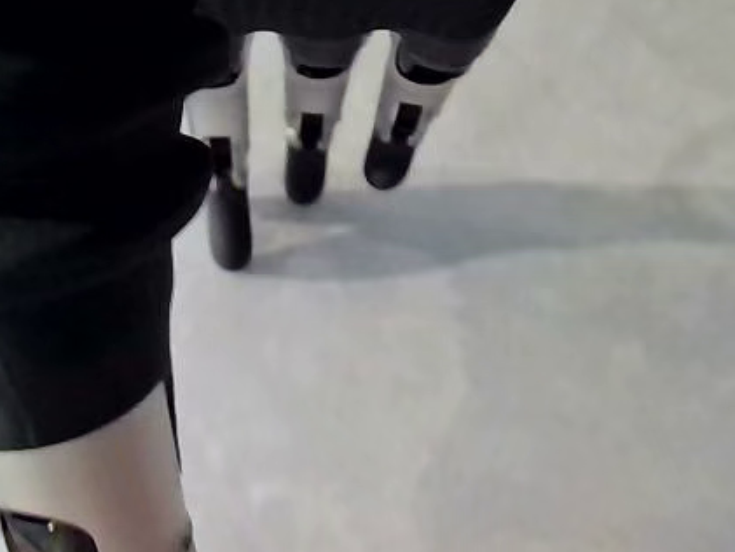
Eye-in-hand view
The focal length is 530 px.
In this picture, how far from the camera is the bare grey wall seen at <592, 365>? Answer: roughly 220mm
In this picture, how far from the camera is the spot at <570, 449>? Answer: roughly 211mm
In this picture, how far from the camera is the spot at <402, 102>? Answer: roughly 144mm
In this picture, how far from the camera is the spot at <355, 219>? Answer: roughly 208mm
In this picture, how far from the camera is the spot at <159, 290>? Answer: roughly 68mm
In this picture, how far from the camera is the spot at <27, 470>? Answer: roughly 65mm
